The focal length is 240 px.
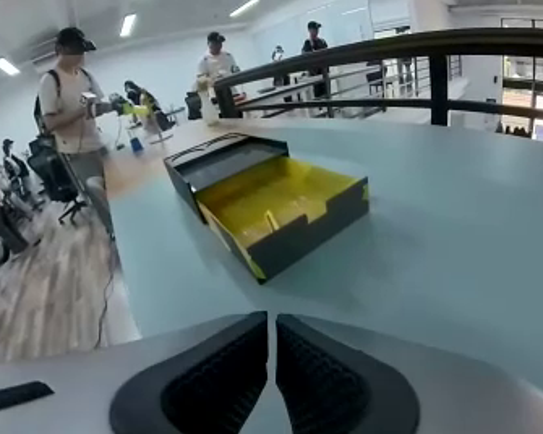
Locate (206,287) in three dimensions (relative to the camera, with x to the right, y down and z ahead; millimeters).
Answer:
(-78, 86, 290)

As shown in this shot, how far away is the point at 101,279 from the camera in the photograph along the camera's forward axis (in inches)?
69.06

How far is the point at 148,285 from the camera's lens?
12.29 inches

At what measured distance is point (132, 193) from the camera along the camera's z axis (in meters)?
0.649

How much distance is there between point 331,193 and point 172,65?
6106 mm

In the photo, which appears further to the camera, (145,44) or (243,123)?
(145,44)

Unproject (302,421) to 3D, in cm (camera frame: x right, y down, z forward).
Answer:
(1.3, 8.6, 8.8)

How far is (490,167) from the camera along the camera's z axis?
1.148ft

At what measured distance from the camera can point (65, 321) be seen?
1402 millimetres

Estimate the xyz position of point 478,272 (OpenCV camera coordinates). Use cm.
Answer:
(21.3, 6.2, 20.8)

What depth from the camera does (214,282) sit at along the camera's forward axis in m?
0.295

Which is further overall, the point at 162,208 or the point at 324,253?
the point at 162,208

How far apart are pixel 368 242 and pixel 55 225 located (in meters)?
4.139

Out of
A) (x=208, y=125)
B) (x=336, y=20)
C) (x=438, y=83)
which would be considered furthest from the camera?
(x=336, y=20)

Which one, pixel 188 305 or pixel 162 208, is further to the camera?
pixel 162 208

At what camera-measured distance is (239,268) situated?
0.307 meters

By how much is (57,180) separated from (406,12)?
6225 mm

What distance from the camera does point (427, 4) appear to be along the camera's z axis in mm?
3184

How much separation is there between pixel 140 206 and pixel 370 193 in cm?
50.7

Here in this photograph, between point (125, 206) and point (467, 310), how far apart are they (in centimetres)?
68.7

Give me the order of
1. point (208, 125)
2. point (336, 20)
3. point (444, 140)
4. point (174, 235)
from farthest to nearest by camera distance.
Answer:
point (336, 20), point (208, 125), point (444, 140), point (174, 235)

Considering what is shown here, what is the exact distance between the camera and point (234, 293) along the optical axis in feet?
0.894

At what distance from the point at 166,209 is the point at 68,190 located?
9.526 ft
